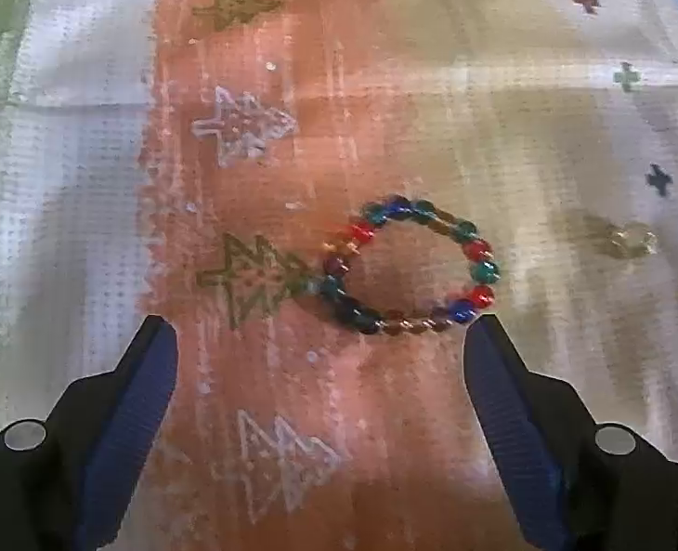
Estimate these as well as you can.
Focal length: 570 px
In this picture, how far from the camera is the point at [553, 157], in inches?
around 9in
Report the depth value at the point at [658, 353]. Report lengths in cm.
around 22cm
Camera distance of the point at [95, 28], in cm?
around 23cm
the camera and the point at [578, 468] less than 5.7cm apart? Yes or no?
no
